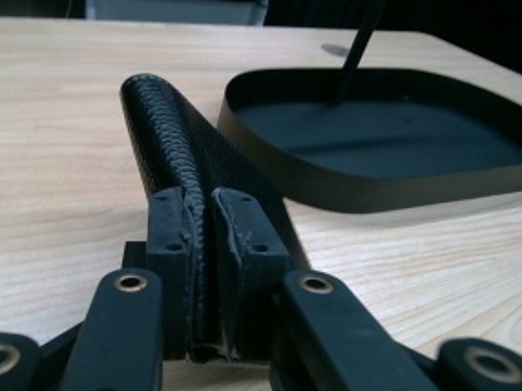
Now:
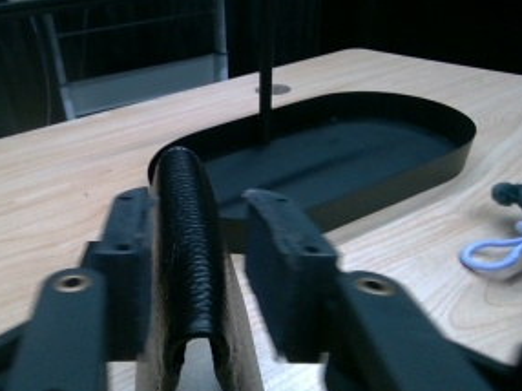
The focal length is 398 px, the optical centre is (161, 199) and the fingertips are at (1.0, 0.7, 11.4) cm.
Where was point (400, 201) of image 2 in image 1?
[475, 198]
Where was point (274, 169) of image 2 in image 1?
[345, 130]
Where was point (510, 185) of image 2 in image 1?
out of view
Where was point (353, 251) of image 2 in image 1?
[427, 234]
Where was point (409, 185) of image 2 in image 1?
[485, 184]
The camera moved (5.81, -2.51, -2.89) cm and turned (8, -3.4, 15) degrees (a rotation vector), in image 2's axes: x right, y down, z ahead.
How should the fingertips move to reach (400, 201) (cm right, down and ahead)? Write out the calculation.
Match in image 1: (475, 198)
Lens distortion: small
Without the rotation = (475, 198) rotated by (-8, 3.4, -15) degrees = (509, 166)
Disparity in x = 509 - 400 = 109 px
Pixels from centre = 509 - 161 = 348 px
Depth = (focal length · move right - pixels from centre · move ahead) / disparity = (398 · 5.81 - 348 · (-2.89)) / 109 = (2312.38 - (-1005.72)) / 109 = 3318.1 / 109 = 30.4 cm
Right of the camera ≈ 18.4 cm
Down from the camera ≈ 0.2 cm
Offset = (right, down, depth) - fingertips = (18.4, 0.2, 30.4) - (1.0, 0.7, 11.4) = (17.4, -0.5, 19.0) cm
Between the fingers? no
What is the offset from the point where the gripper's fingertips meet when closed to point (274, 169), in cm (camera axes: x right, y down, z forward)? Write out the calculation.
Match in image 1: (345, 130)
Lens distortion: small
Without the rotation = (345, 130) rotated by (-8, 3.4, -15) degrees = (352, 136)
Disparity in x = 352 - 274 = 78 px
Pixels from centre = 352 - 161 = 191 px
Depth = (focal length · move right - pixels from centre · move ahead) / disparity = (398 · 5.81 - 191 · (-2.89)) / 78 = (2312.38 - (-551.99)) / 78 = 2864.37 / 78 = 36.7 cm
Right of the camera = (x - centre x) · depth / focal length = (274 - 161) · 36.7 / 398 = 10.4 cm
Down from the camera = (y - centre y) · depth / focal length = (169 - 199) · 36.7 / 398 = -2.8 cm
Offset = (right, down, depth) - fingertips = (10.4, -2.8, 36.7) - (1.0, 0.7, 11.4) = (9.4, -3.5, 25.3) cm
Between the fingers? no
